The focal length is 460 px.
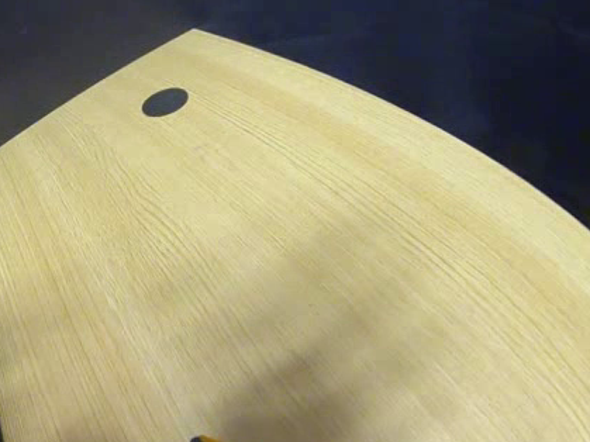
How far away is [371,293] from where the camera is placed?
11.38 inches

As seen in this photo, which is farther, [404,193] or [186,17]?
[186,17]

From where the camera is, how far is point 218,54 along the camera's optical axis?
0.523 m

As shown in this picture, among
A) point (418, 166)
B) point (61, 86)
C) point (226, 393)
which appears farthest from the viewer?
point (61, 86)

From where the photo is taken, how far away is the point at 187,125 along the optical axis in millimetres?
434

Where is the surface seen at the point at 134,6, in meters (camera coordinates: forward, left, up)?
(0.508, 0.172, 0.322)

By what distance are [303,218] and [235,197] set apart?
0.201 ft

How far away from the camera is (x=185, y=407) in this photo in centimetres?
24.7

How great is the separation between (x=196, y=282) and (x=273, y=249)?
0.199ft

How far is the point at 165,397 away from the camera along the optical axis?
25.1 centimetres

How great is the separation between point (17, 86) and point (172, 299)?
15.31 inches

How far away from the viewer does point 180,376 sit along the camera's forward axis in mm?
261

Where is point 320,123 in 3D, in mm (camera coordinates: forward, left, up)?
(406, -29, 97)

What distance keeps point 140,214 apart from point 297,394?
0.703ft

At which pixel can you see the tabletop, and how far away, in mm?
(285, 275), 306 mm

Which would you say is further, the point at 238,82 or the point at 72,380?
the point at 238,82

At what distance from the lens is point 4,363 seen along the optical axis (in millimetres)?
272

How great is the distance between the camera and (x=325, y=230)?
1.071 feet
